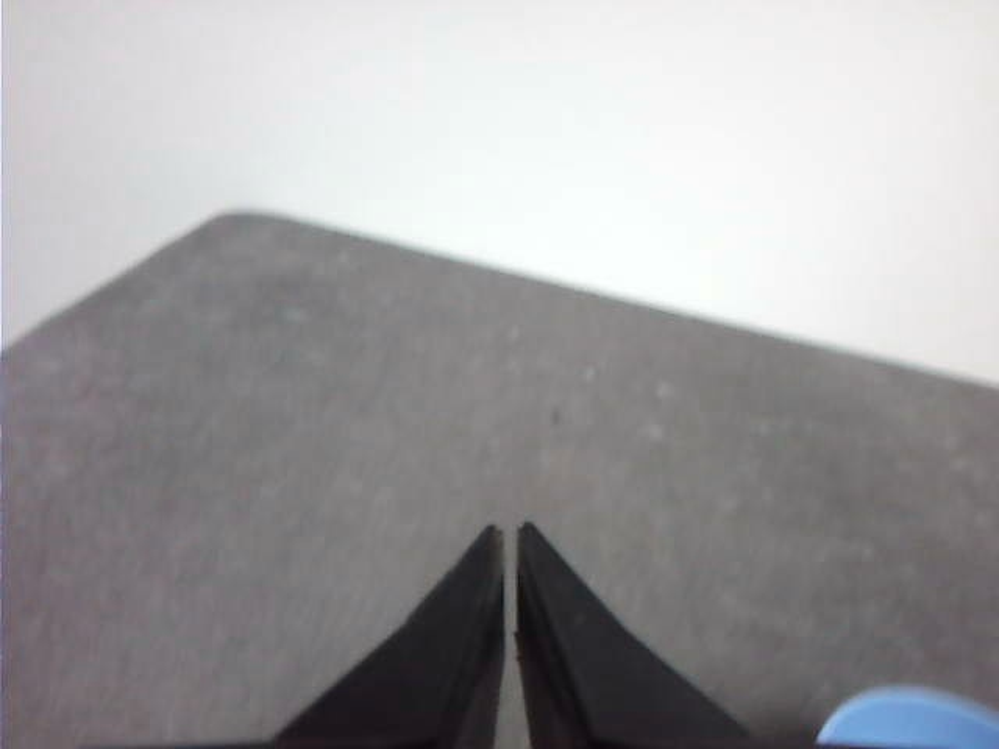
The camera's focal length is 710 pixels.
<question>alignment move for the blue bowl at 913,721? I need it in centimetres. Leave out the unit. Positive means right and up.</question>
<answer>[+15.7, -15.5]</answer>
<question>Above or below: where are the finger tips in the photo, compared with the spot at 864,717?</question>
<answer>above</answer>
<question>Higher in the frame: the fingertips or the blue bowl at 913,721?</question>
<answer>the fingertips</answer>
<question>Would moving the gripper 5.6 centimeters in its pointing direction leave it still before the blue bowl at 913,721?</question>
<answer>yes</answer>
